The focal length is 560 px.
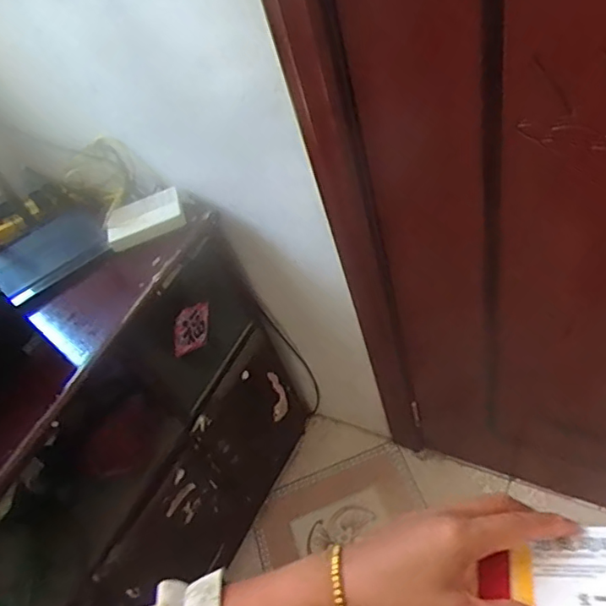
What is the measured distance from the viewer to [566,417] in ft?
3.365

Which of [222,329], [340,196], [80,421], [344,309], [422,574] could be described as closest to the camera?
[422,574]

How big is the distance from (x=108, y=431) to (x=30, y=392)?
247 mm

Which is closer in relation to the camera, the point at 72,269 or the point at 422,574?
the point at 422,574

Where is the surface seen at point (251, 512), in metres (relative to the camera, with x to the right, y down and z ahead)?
(-0.128, 0.521, 1.394)

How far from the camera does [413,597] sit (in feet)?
1.111

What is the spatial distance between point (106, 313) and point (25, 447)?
229 mm

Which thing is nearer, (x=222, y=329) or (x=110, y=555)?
(x=110, y=555)

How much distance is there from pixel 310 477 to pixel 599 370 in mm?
824

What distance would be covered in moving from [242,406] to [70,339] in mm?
424

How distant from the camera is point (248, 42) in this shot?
3.615 ft

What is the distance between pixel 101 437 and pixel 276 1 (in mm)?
808

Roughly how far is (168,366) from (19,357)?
0.976 feet

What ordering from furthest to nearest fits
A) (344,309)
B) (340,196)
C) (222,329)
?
(344,309) → (222,329) → (340,196)

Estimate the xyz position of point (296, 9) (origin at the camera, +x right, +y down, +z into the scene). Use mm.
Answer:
(-8, -334, 638)

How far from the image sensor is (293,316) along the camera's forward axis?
126.5 cm

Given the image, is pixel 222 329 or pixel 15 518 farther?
pixel 222 329

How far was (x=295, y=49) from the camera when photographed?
68.5cm

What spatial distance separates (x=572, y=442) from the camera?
1.055 metres

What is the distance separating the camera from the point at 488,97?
0.624 metres

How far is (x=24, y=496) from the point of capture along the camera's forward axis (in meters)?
1.002

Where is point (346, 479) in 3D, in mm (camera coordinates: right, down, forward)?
(114, 467, 1482)

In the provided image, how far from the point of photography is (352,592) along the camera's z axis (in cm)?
34.9
